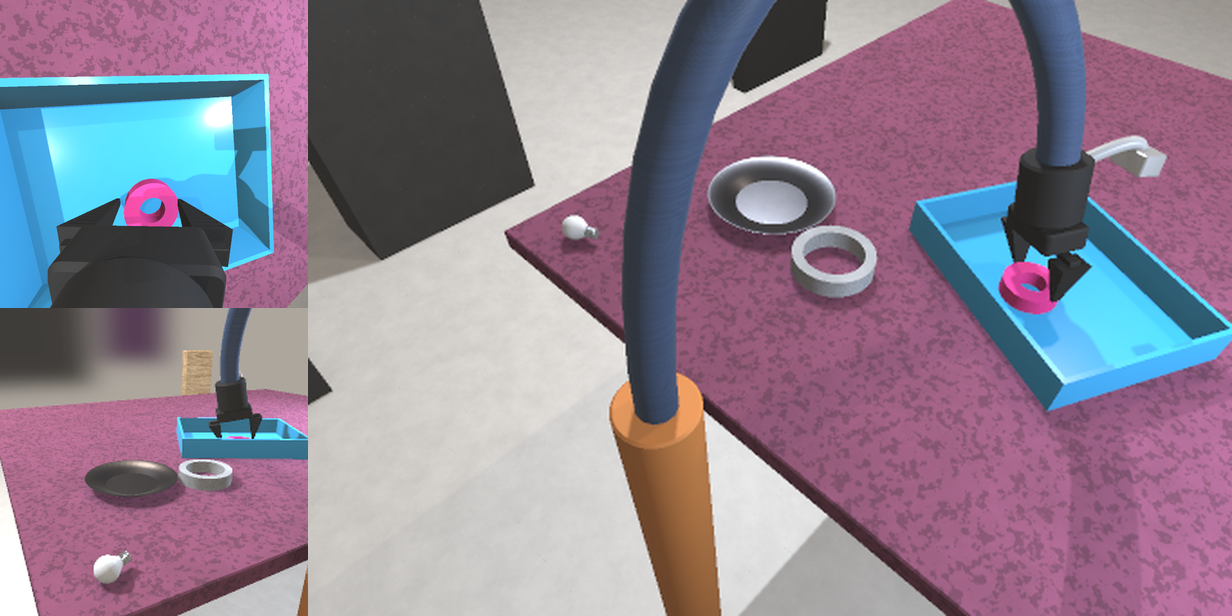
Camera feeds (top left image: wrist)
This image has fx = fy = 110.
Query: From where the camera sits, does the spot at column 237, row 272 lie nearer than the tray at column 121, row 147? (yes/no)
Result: no
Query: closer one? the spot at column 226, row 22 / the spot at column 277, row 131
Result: the spot at column 226, row 22
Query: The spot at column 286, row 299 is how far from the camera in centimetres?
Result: 22.6 cm
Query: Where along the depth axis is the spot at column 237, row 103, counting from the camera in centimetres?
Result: 16.0 cm
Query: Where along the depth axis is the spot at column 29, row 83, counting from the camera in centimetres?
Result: 8.6 cm
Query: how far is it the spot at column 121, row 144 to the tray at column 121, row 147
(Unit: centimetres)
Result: 0.4 cm
